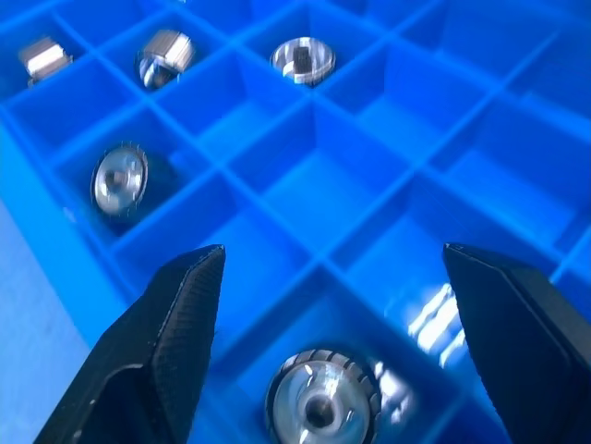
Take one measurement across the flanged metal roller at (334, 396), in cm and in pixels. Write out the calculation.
True size ≈ 3.6 cm
Endpoints: (267, 396), (380, 396)
Size in the image = 380 − 267 = 113 px
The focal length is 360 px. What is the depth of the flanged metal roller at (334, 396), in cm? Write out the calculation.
Depth = focal length × true size ÷ size in the image = 360 × 3.6 ÷ 113 = 11.5 cm
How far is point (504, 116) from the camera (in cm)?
15.2
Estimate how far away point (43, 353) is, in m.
0.160
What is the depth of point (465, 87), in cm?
15.8
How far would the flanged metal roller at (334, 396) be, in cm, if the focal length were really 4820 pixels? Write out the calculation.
Depth = focal length × true size ÷ size in the image = 4820 × 3.6 ÷ 113 = 153.6 cm
